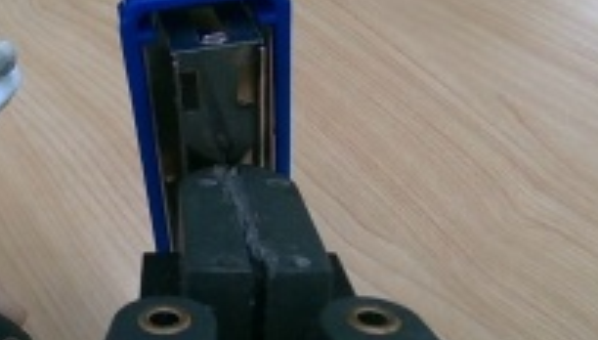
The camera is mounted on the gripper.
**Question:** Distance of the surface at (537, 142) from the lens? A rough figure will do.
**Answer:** Approx. 275 mm.

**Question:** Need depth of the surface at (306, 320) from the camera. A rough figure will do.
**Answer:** Approx. 83 mm.

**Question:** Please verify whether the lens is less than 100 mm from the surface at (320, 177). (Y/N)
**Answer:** N.

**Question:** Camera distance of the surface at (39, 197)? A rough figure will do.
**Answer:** Approx. 235 mm.

